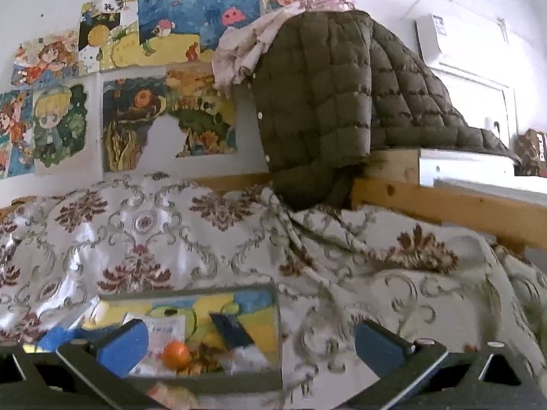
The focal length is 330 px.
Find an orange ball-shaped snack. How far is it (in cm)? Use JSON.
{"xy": [176, 353], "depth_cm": 36.2}
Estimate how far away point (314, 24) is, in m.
0.762
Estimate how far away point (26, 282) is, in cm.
59.7
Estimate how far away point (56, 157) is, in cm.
108.6
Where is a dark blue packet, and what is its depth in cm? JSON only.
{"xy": [232, 329], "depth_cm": 45.3}
